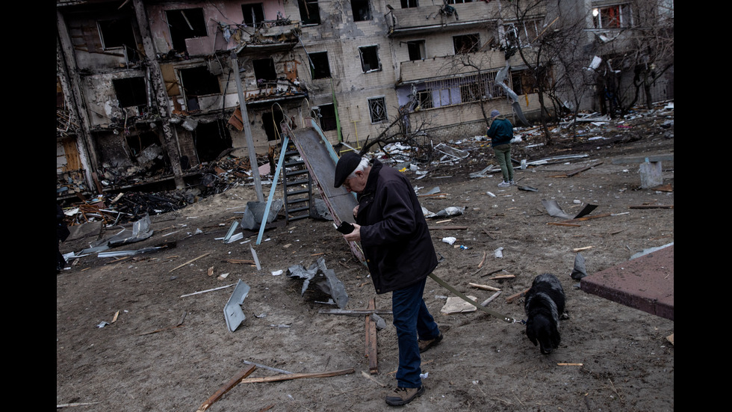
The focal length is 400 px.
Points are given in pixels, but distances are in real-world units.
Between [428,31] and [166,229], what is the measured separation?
68.4 feet

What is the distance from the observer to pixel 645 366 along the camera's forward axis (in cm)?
304

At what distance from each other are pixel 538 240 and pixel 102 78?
79.1 ft

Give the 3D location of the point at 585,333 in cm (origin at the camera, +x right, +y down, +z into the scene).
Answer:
(197, 114, 362)

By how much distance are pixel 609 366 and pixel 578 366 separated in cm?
22

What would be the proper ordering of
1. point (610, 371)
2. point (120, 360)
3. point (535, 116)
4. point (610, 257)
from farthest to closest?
point (535, 116) > point (610, 257) > point (120, 360) > point (610, 371)

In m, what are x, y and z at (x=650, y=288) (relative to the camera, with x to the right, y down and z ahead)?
(1.51, 0.43, 2.12)

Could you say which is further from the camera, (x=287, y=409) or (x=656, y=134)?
(x=656, y=134)

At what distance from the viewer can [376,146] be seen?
23.7 meters

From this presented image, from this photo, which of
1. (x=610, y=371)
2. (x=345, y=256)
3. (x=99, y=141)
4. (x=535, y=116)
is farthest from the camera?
(x=535, y=116)

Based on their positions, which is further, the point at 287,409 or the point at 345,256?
the point at 345,256

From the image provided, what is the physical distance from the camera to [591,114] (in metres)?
26.8

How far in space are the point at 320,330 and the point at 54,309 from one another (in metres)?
3.87

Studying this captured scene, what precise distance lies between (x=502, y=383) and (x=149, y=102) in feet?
78.9

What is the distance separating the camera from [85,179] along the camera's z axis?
2152 cm

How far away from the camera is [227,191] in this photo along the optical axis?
52.2ft

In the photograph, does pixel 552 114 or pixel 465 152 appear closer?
pixel 465 152

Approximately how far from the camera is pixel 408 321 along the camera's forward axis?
3.12m

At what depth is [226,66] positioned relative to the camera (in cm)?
2284

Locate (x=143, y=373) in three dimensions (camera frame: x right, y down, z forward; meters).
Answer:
(-2.21, 1.66, 3.99)

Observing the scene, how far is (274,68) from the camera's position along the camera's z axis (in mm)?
24094

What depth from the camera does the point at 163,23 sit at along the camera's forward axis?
22.4 meters

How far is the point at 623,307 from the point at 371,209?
278 centimetres
